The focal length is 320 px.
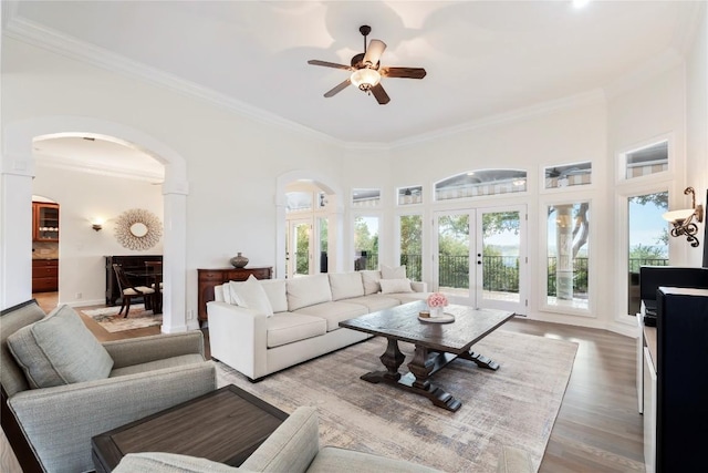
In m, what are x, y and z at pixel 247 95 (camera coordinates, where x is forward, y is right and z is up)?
(4.85, -1.63, 2.15)

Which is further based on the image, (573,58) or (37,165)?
(37,165)

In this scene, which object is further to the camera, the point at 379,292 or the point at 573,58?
the point at 379,292

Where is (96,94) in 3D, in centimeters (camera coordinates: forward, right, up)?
(378, -306, 169)

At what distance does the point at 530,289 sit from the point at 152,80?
21.3 feet

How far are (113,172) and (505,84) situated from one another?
325 inches

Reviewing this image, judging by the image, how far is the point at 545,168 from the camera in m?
5.34

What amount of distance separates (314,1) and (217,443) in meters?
3.46

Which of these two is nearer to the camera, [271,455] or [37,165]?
[271,455]

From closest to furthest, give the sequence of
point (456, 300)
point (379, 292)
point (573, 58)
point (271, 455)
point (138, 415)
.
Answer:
point (271, 455)
point (138, 415)
point (573, 58)
point (379, 292)
point (456, 300)

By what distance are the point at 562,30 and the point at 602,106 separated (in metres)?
2.08

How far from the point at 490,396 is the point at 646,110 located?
4.25 meters

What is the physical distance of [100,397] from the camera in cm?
143

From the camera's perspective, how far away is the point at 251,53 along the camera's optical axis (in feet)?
12.4

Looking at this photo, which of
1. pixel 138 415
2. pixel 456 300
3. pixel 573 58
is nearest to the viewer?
pixel 138 415

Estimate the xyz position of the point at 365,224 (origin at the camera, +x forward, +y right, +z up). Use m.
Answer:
(7.32, 0.27, 0.28)

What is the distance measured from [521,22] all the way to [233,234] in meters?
4.66

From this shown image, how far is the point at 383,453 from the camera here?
6.35 ft

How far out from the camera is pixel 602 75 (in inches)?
169

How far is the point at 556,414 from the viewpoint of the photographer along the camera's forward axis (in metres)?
2.40

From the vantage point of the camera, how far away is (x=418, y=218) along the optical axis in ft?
22.6

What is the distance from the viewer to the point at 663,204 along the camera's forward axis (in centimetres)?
407

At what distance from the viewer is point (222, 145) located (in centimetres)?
500
